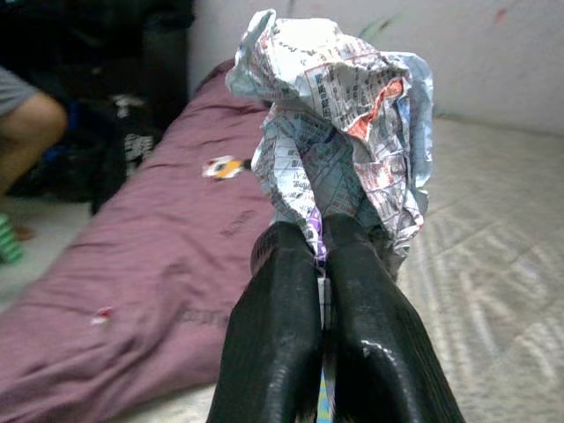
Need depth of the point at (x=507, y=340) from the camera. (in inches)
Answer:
From the viewpoint of this photo, the point at (x=507, y=340) is 22.0 inches away.
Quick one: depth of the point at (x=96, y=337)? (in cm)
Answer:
The point at (x=96, y=337) appears at a camera distance of 38.3 centimeters.
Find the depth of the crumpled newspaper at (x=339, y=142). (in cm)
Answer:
From the lens, the crumpled newspaper at (x=339, y=142) is about 10.9 centimeters away.
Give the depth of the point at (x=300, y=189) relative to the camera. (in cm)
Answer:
The estimated depth of the point at (x=300, y=189) from the camera is 9.7 centimeters.
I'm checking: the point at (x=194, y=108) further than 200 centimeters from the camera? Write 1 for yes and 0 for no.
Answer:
0
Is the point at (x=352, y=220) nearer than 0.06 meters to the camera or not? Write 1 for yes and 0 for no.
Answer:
0
